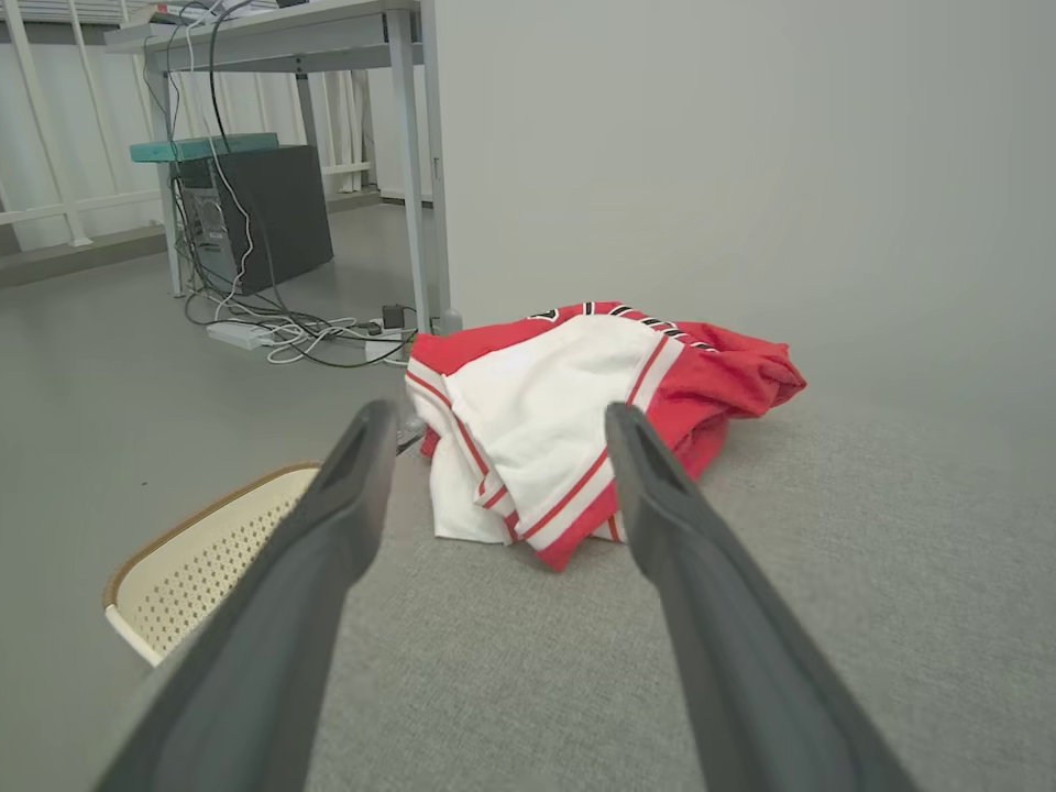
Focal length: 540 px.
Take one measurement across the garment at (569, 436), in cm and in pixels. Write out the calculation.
True size ≈ 24.7 cm
Endpoints: (432, 464), (800, 390)
Apparent size = √((800 - 432)² + (464 - 390)²) = 375 px
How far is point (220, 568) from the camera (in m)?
0.64
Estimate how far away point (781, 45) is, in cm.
60.0
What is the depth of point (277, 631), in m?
0.06
